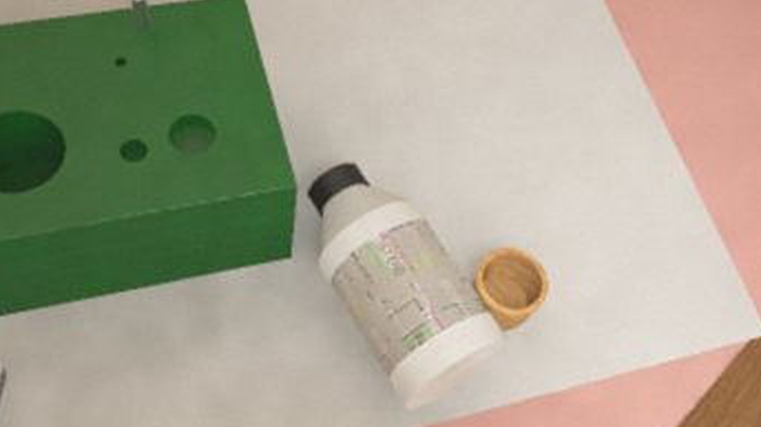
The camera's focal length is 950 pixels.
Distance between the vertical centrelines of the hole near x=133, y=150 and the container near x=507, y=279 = 18.7 cm
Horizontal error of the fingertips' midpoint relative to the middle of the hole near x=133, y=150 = 23.8 cm
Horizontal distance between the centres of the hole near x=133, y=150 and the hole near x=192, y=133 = 2.7 cm
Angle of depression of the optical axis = 61 deg
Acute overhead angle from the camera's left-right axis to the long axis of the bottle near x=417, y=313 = 59 deg
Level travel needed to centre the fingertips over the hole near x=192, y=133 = 24.0 cm
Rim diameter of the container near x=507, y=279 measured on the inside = 3.1 cm
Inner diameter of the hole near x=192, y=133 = 2.2 cm
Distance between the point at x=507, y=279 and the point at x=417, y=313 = 9.0 cm
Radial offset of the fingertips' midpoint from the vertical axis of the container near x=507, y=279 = 20.8 cm
